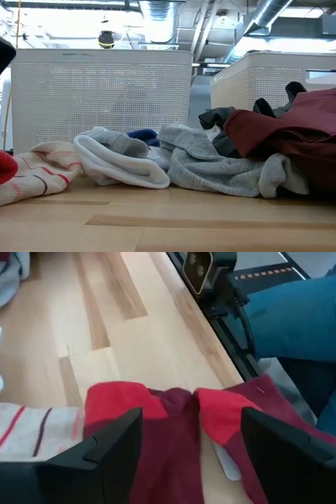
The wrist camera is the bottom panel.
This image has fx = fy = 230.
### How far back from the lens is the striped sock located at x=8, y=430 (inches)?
Approximately 6 in.

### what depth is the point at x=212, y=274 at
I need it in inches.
8 in, roughly.

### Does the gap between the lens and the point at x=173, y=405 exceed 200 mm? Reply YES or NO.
NO.

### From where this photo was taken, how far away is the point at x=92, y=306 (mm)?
216 mm or so.

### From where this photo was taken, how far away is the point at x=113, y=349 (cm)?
Close to 19 cm.

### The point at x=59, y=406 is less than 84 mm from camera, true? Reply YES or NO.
NO.

